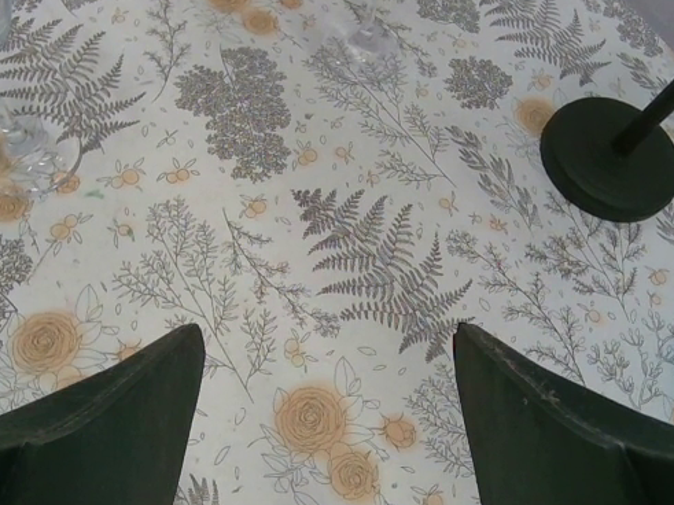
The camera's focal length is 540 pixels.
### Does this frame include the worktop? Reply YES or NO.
YES

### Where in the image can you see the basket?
I can't find the basket in this picture.

